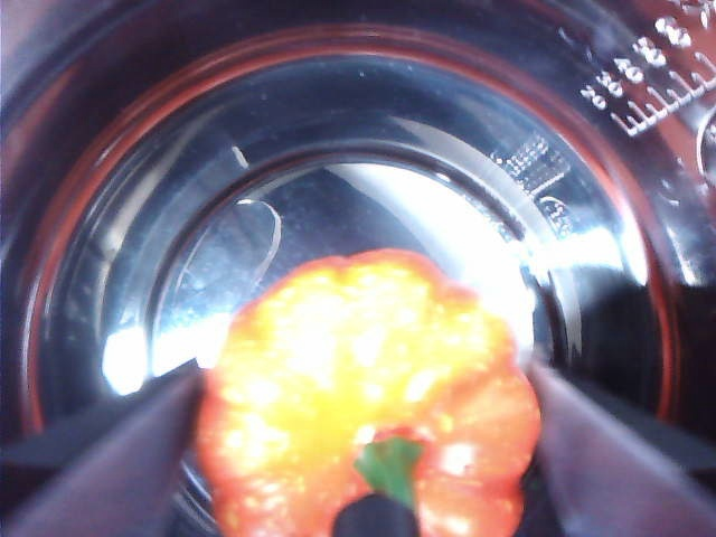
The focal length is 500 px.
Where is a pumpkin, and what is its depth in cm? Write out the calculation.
Location: (369, 414)
Opposite edges: (206, 393), (534, 393)
Size in pixels = 534 − 206 = 328 px
True size ≈ 6.4 cm
Depth = focal length × true size ÷ size in pixels = 500 × 6.4 ÷ 328 = 9.8 cm
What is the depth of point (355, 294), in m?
0.098
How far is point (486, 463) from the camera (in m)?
0.096
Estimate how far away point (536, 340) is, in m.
0.184
